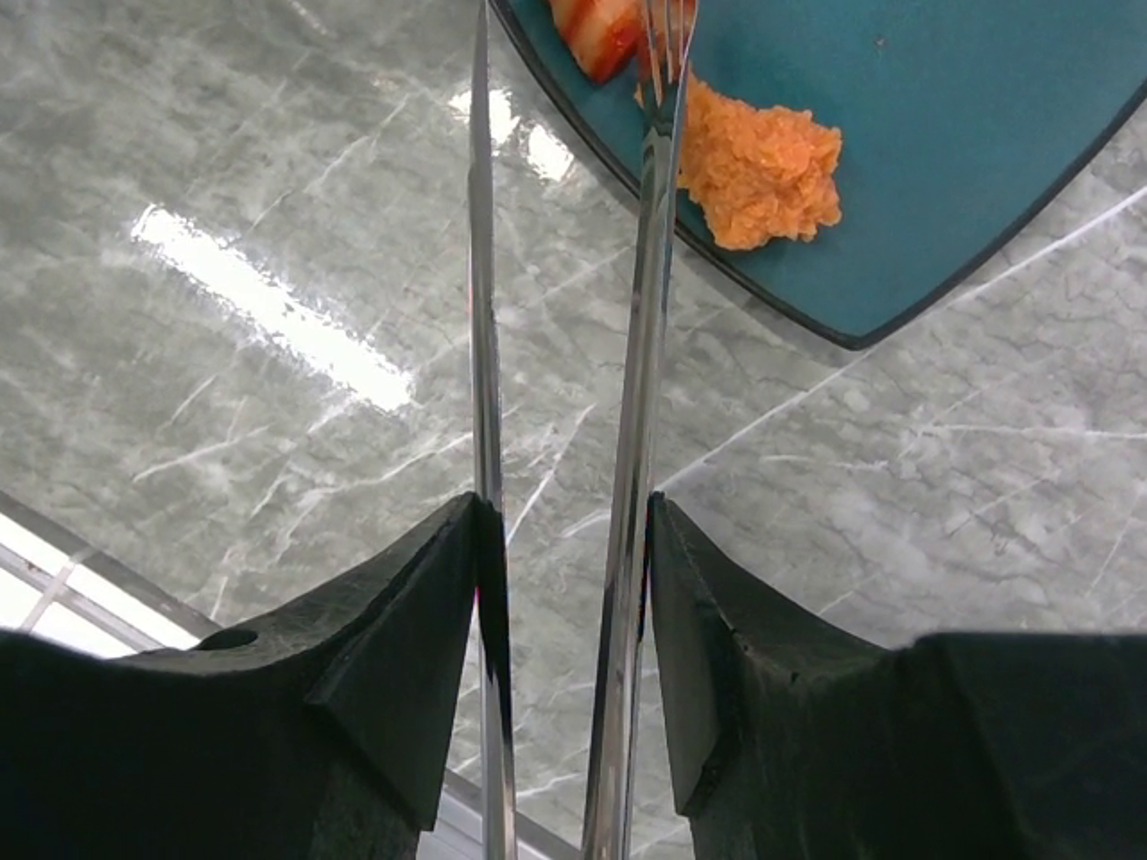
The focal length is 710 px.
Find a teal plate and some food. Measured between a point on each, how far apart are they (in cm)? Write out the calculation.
Teal plate: pixel (970, 106), depth: about 21.8 cm
Food: pixel (758, 169), depth: about 19.4 cm
Gap across the image: about 7.8 cm
Depth gap = 21.8 - 19.4 = 2.4 cm
Straight-line distance = sqrt(gap across the image^2 + depth gap^2) = sqrt(7.8^2 + 2.4^2) = 8.2 cm
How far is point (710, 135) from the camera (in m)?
0.198
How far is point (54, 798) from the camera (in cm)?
3.8
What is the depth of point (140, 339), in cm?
24.1
